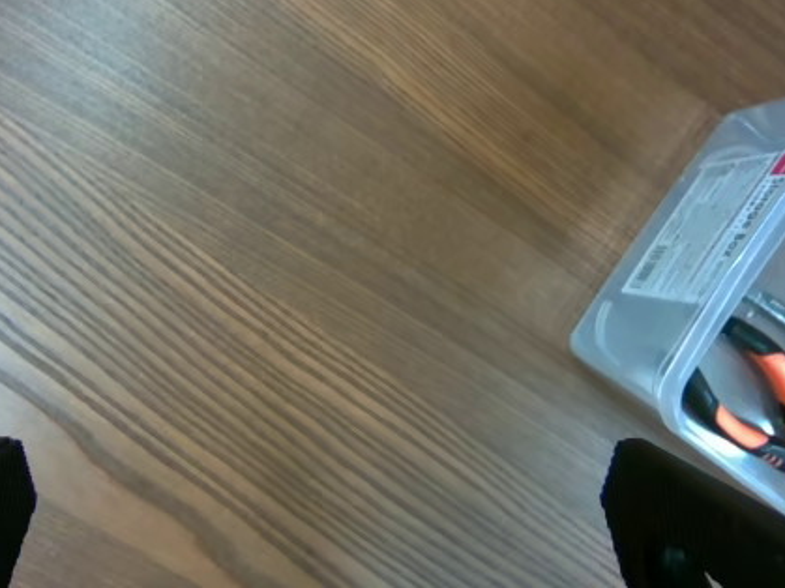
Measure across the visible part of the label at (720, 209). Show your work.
Actual span: about 7.8 cm
Edges: (662, 299), (757, 155)
Span in pixels = sqrt((757 - 662)^2 + (299 - 155)^2) = 173 px
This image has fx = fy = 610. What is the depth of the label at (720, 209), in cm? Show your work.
Distance = focal length * actual span / span in pixels = 610 * 7.8 / 173 = 27.5 cm
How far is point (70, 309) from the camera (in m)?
0.301
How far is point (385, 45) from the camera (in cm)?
30.7
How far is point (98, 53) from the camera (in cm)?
29.2
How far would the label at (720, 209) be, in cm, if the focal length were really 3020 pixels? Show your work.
Distance = focal length * actual span / span in pixels = 3020 * 7.8 / 173 = 136.2 cm
